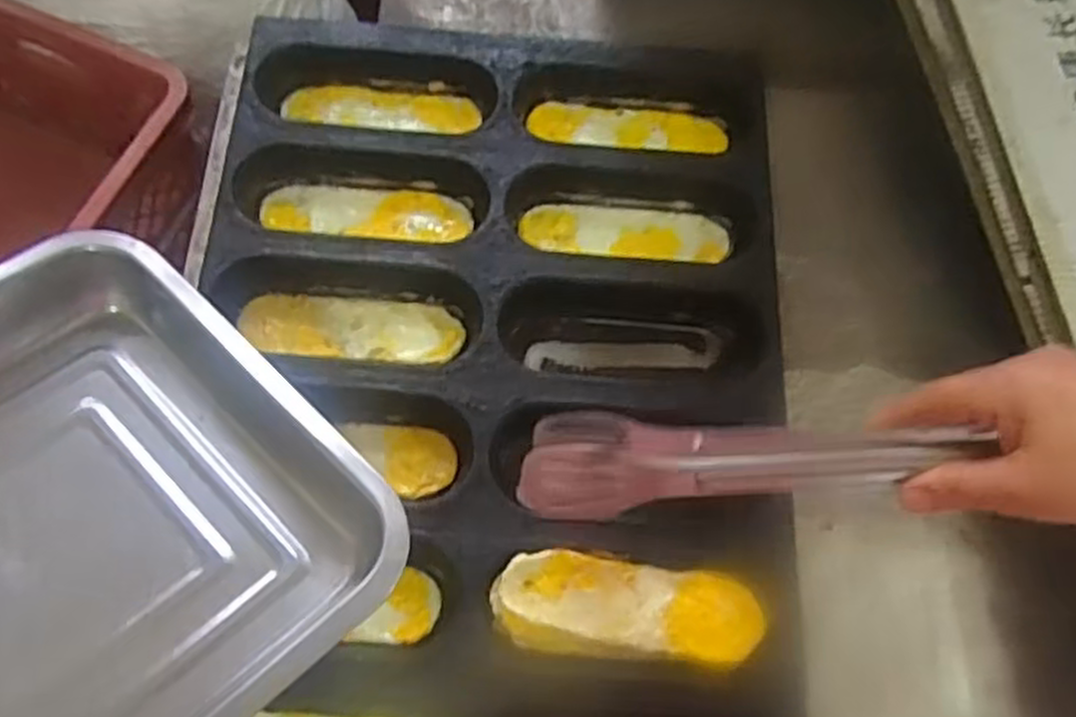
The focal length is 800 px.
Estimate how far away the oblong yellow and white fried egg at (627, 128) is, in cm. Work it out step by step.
Edges: (525, 121), (727, 133)
True size ≈ 16.2 cm
Size in the image = √((727 − 525)² + (133 − 121)²) = 202 px
Distance = focal length × true size ÷ size in the image = 800 × 16.2 ÷ 202 = 64.2 cm
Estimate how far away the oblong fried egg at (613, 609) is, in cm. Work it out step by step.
Edges: (490, 592), (768, 626)
True size ≈ 17.4 cm
Size in the image = √((768 − 490)² + (626 − 592)²) = 280 px
Distance = focal length × true size ÷ size in the image = 800 × 17.4 ÷ 280 = 49.7 cm
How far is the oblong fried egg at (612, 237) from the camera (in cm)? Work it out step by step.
Edges: (518, 225), (731, 240)
True size ≈ 16.2 cm
Size in the image = √((731 − 518)² + (240 − 225)²) = 214 px
Distance = focal length × true size ÷ size in the image = 800 × 16.2 ÷ 214 = 60.6 cm
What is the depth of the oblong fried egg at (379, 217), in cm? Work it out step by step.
Edges: (259, 208), (474, 218)
True size ≈ 16.3 cm
Size in the image = √((474 − 259)² + (218 − 208)²) = 215 px
Distance = focal length × true size ÷ size in the image = 800 × 16.3 ÷ 215 = 60.7 cm
